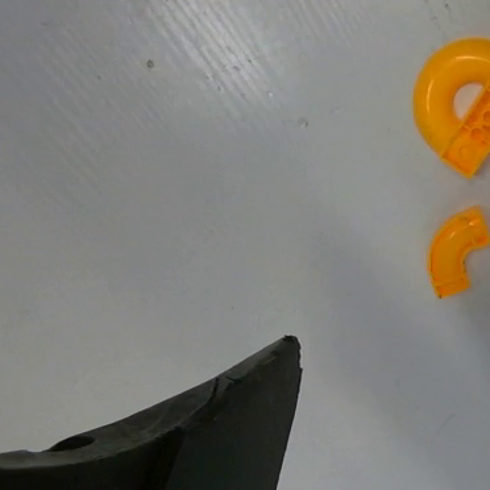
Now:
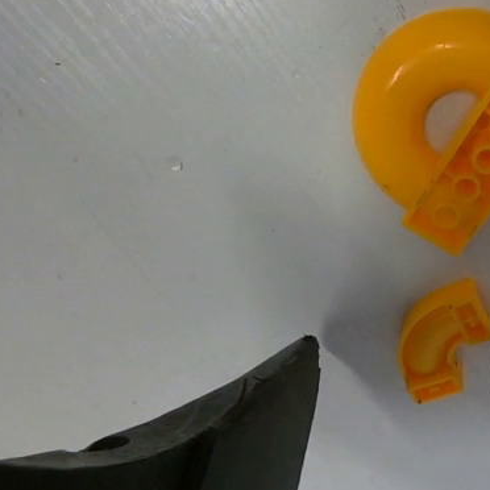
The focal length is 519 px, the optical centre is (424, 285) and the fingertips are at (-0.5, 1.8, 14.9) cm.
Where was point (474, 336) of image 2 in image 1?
[481, 245]
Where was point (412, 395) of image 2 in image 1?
[435, 290]
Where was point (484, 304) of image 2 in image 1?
[486, 226]
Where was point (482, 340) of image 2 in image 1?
[486, 247]
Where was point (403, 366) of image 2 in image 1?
[431, 266]
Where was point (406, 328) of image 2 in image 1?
[435, 238]
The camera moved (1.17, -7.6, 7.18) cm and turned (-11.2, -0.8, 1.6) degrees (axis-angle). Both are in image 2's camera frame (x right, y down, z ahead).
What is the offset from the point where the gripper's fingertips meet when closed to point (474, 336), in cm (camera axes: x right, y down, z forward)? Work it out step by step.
Match in image 1: (481, 245)
Lens distortion: small
Without the rotation = (481, 245) rotated by (11.2, 0.8, -1.6) degrees = (488, 138)
Shift in y = 138 - 336 = -198 px
Pixels from centre = 138 - 285 = -147 px
Depth = (focal length × move down - pixels from centre × move ahead) / shift = (519 × (-7.6) - (-147) × 7.18) / (-198) = (-3944.4 - (-1055.46)) / (-198) = -2888.94 / (-198) = 14.6 cm
Right of the camera = (x - centre x) × depth / focal length = (474 - 424) × 14.6 / 519 = 1.4 cm
Down from the camera = (y - centre y) × depth / focal length = (336 - 285) × 14.6 / 519 = 1.4 cm
From the fingertips = (right, down, depth) - fingertips = (1.4, 1.4, 14.6) - (-0.5, 1.8, 14.9) = (1.9, -0.4, -0.3) cm
Between the fingers? yes
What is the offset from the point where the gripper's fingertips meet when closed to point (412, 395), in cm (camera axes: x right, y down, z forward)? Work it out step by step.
Match in image 1: (435, 290)
Lens distortion: small
Without the rotation = (435, 290) rotated by (11.2, 0.8, -1.6) degrees = (441, 187)
Shift in y = 187 - 395 = -208 px
Pixels from centre = 187 - 285 = -98 px
Depth = (focal length × move down - pixels from centre × move ahead) / shift = (519 × (-7.6) - (-98) × 7.18) / (-208) = (-3944.4 - (-703.64)) / (-208) = -3240.76 / (-208) = 15.6 cm
Right of the camera = (x - centre x) × depth / focal length = (412 - 424) × 15.6 / 519 = -0.4 cm
Down from the camera = (y - centre y) × depth / focal length = (395 - 285) × 15.6 / 519 = 3.3 cm
From the fingertips = (right, down, depth) - fingertips = (-0.4, 3.3, 15.6) - (-0.5, 1.8, 14.9) = (0.1, 1.5, 0.7) cm
Between the fingers? maybe
